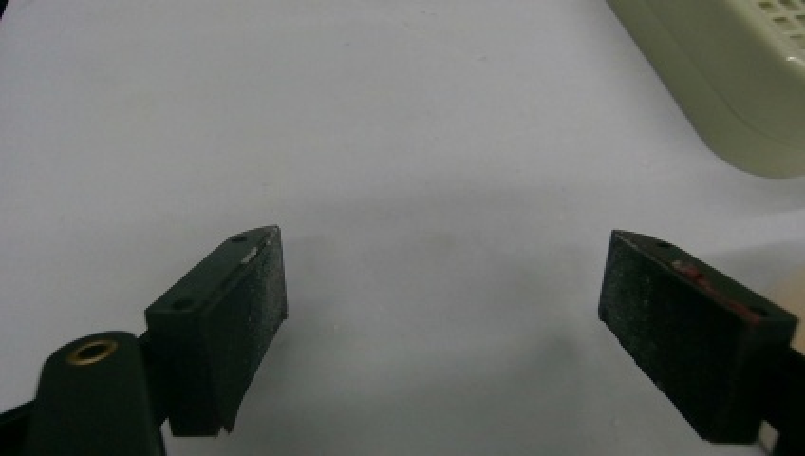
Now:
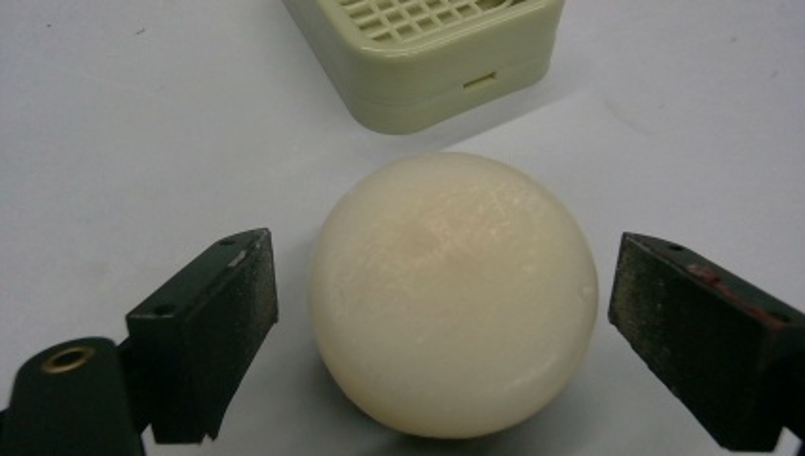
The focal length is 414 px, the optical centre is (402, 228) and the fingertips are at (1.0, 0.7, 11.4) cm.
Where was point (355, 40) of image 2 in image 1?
[782, 48]
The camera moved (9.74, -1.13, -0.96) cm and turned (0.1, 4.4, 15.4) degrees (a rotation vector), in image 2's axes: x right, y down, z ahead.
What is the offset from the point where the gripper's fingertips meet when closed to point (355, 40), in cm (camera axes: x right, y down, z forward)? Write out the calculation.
Same point in image 1: (782, 48)
Lens distortion: small
Corrected for the turn = (782, 48) rotated by (-0.1, -4.4, -15.4) degrees = (671, -25)
Parallax in x = 671 − 355 = 316 px
Pixels from centre = 671 − 402 = 269 px
Depth = (focal length × move right − pixels from centre × move ahead) ÷ parallax = (414 × 9.74 − 269 × (-0.96)) ÷ 316 = (4032.36 − (-258.24)) ÷ 316 = 4290.6 ÷ 316 = 13.6 cm
Right of the camera = (x − centre x) × depth ÷ focal length = (355 − 402) × 13.6 ÷ 414 = -1.5 cm
Down from the camera = (y − centre y) × depth ÷ focal length = (40 − 228) × 13.6 ÷ 414 = -6.2 cm
From the fingertips = (right, down, depth) − fingertips = (-1.5, -6.2, 13.6) − (1.0, 0.7, 11.4) = (-2.5, -6.9, 2.2) cm
Would the fingertips close on that exact spot? no
